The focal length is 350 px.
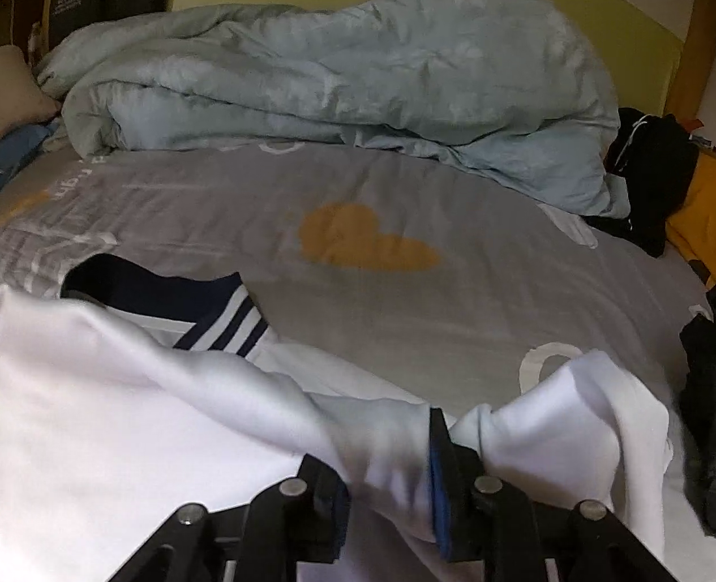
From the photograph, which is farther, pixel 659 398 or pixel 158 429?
pixel 659 398

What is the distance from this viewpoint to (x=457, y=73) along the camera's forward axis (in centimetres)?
39.3

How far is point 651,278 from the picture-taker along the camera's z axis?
0.342 m

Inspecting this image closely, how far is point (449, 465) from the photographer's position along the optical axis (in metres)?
0.082

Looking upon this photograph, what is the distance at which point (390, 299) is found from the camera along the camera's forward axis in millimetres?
252

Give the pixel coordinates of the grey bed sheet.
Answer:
(394, 317)

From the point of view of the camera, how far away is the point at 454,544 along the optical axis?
59mm

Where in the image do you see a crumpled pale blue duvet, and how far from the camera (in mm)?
[337, 73], 423 mm

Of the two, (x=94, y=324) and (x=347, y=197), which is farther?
(x=347, y=197)

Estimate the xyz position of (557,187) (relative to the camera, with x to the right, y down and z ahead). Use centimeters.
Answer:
(28.5, -16.0, 43.4)

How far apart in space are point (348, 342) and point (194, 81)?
1.559 ft

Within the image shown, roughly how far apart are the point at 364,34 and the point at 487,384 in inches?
21.34

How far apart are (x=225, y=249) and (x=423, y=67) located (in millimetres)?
352

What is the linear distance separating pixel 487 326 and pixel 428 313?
44 mm

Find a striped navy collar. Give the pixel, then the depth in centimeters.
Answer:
[224, 311], 20.1 centimeters

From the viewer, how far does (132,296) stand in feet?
0.701

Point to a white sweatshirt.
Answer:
(82, 402)

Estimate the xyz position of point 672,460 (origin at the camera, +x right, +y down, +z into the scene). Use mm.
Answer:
(214, 109, 141)

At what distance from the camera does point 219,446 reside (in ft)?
0.449

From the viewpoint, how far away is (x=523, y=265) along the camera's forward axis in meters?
0.307

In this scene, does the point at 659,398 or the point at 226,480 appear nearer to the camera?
the point at 226,480
